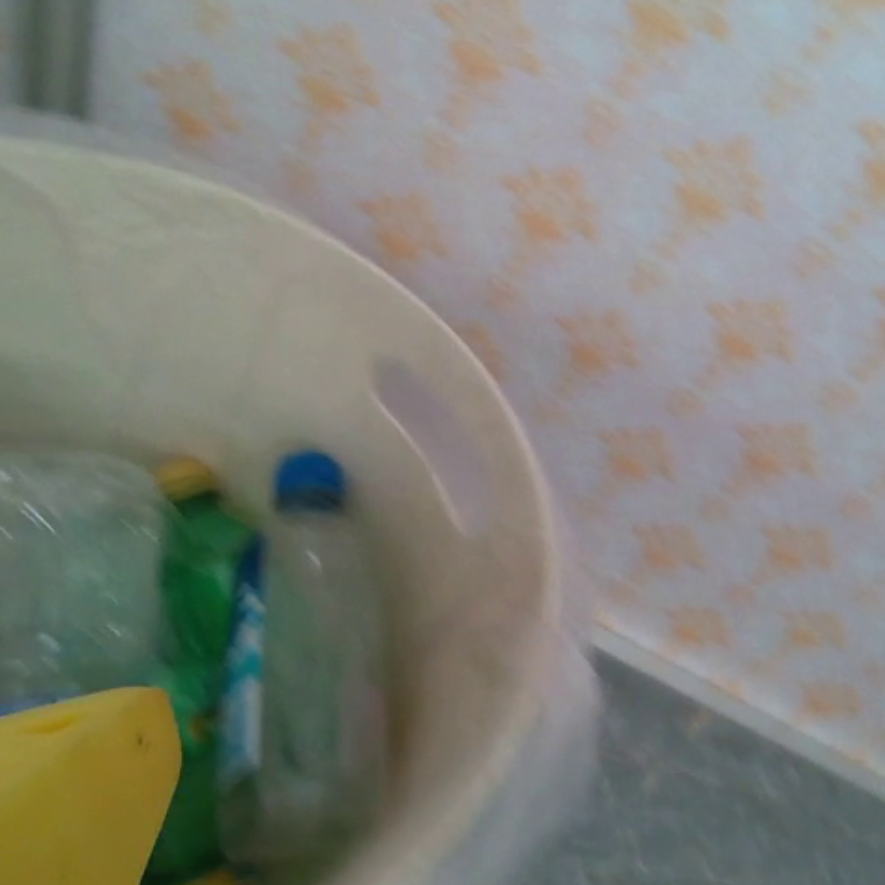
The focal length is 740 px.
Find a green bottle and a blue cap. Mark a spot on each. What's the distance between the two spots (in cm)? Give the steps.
Green bottle: pixel (206, 537), depth: about 33.9 cm
Blue cap: pixel (311, 481), depth: about 33.2 cm
Gap in the image plane: about 5.7 cm
Depth gap = 33.9 - 33.2 = 0.7 cm
Distance = sqrt(gap in the image plane^2 + depth gap^2) = sqrt(5.7^2 + 0.7^2) = 5.7 cm
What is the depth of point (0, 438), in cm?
32.0
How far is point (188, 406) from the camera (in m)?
0.34
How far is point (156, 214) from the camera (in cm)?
28.0
